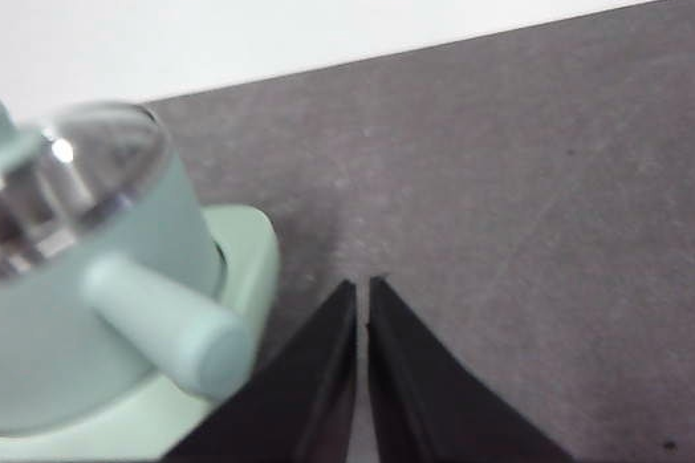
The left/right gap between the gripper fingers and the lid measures 0.163 m left.
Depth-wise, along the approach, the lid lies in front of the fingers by 0.157 m.
